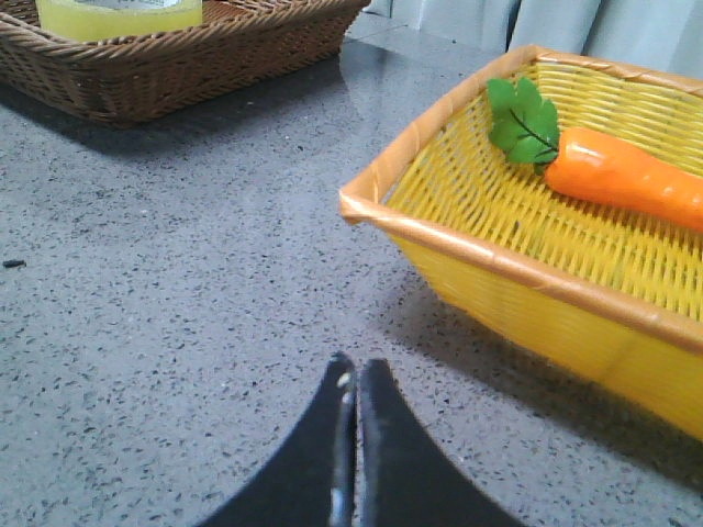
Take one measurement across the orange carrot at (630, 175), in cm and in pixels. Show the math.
True size ≈ 3.5 cm
Edge pixels: (622, 206), (638, 148)
Size in the image = sqrt((638 - 622)^2 + (206 - 148)^2) = 60 px
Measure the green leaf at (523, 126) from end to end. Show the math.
True size ≈ 5.0 cm
Edge pixels: (522, 78), (524, 161)
Size in the image = sqrt((524 - 522)^2 + (161 - 78)^2) = 83 px
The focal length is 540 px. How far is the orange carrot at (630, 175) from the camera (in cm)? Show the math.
Distance = focal length * true size / size in the image = 540 * 3.5 / 60 = 31.5 cm
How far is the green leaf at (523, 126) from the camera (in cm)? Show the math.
Distance = focal length * true size / size in the image = 540 * 5.0 / 83 = 32.5 cm
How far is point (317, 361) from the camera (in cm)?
21.9
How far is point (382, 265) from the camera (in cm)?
27.6
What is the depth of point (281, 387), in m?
0.207
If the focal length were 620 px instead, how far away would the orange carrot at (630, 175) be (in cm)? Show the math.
Distance = focal length * true size / size in the image = 620 * 3.5 / 60 = 36.2 cm
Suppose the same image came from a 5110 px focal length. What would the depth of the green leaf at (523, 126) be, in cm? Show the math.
Distance = focal length * true size / size in the image = 5110 * 5.0 / 83 = 307.8 cm
